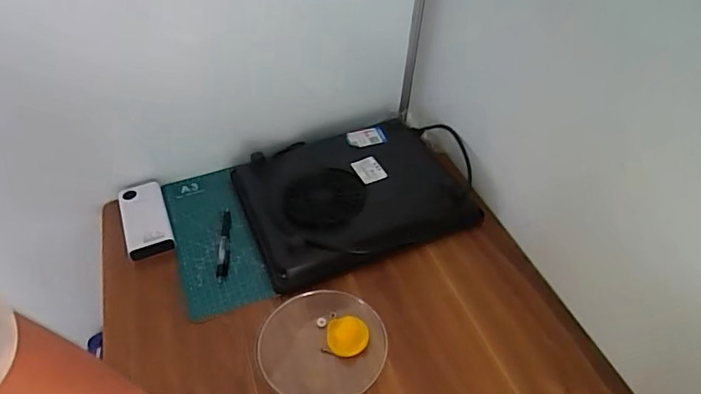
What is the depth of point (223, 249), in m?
0.776
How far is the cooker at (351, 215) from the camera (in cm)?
82.2
